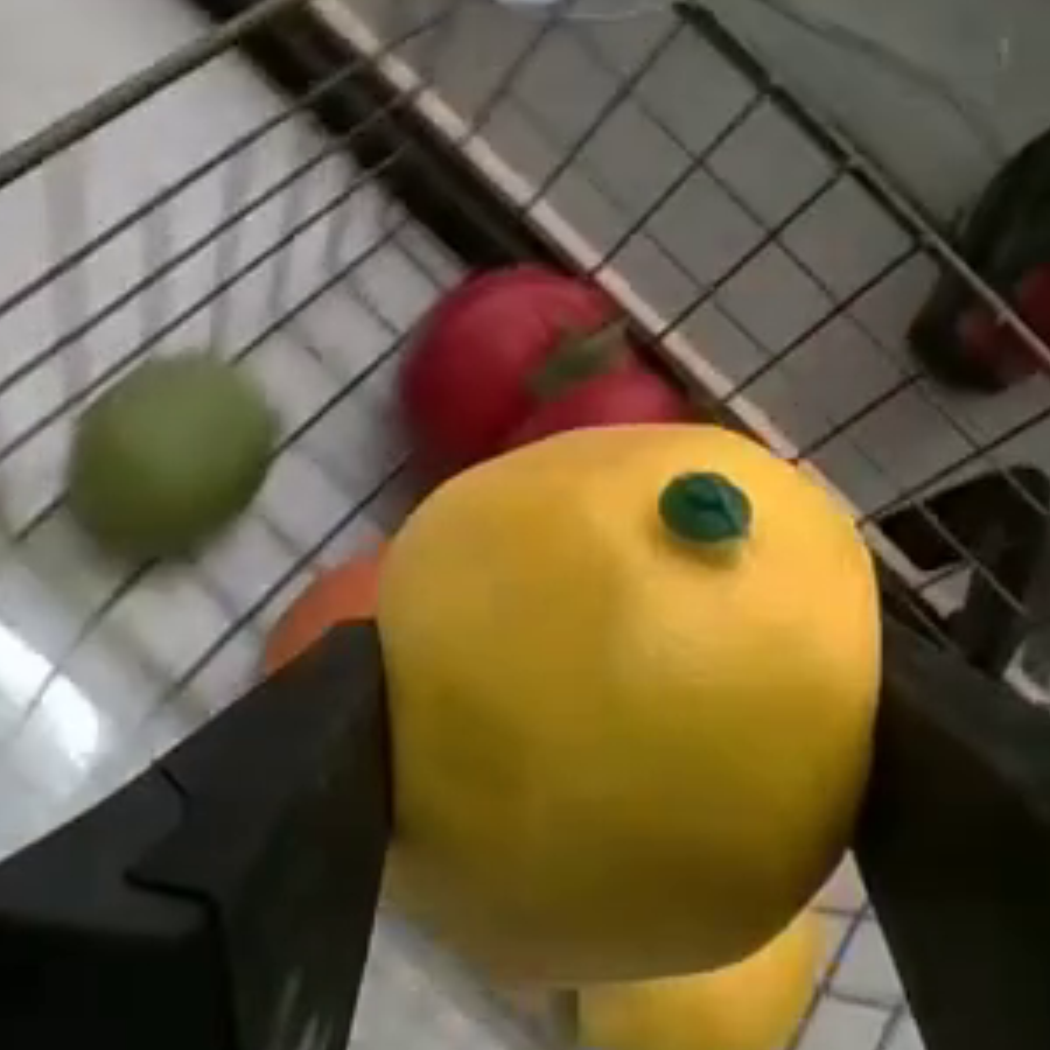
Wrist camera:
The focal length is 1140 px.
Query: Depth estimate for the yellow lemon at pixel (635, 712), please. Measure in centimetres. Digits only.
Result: 8.8
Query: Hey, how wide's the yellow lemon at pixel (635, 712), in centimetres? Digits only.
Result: 4.0
